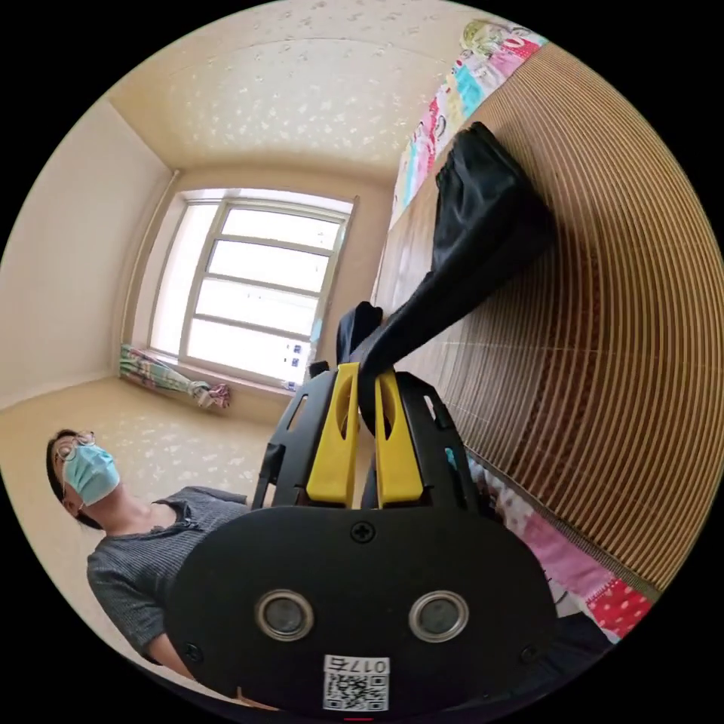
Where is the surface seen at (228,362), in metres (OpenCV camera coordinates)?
(-1.313, -0.086, 1.826)

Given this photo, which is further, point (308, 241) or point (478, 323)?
point (308, 241)

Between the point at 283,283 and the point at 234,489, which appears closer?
the point at 234,489

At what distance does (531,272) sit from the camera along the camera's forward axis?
0.197 meters

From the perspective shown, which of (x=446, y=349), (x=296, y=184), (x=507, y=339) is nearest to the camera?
(x=507, y=339)

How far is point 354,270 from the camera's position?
5.392 ft

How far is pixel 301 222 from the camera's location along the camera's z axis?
5.761ft

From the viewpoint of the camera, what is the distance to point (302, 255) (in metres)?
1.786

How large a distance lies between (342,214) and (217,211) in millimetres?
1336

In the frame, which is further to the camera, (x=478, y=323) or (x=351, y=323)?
(x=351, y=323)

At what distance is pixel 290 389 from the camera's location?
1847 mm

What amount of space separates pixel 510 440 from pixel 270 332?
1.978 meters

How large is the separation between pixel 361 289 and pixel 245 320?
112.9 centimetres

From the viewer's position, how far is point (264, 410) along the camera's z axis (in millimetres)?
1766

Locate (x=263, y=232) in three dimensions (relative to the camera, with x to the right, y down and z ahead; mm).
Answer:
(-996, -1374, 1712)

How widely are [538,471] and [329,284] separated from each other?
6.047 feet

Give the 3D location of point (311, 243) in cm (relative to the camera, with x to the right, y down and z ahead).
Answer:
(-49.9, -122.8, 179.4)

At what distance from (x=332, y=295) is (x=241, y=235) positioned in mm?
1209

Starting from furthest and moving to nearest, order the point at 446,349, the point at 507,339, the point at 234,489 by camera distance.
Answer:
1. the point at 234,489
2. the point at 446,349
3. the point at 507,339

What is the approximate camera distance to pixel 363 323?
92.5 cm

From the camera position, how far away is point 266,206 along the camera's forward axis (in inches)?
64.43

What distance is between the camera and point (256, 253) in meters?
1.724

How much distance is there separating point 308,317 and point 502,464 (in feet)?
6.195
